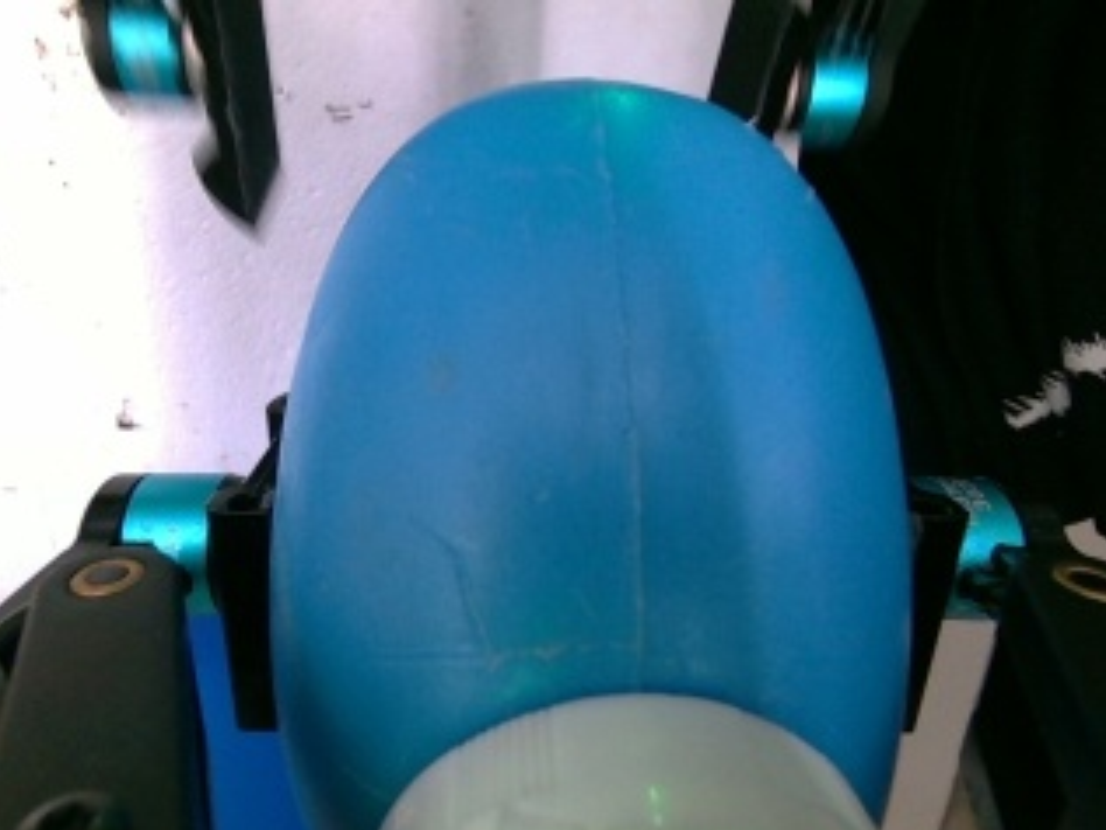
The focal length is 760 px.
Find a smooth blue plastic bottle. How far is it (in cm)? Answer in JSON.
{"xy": [593, 499], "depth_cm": 6.3}
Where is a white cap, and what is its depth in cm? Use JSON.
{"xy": [624, 765], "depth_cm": 5.2}
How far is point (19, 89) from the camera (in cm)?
25.8
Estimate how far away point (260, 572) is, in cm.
8.4
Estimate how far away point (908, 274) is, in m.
0.353
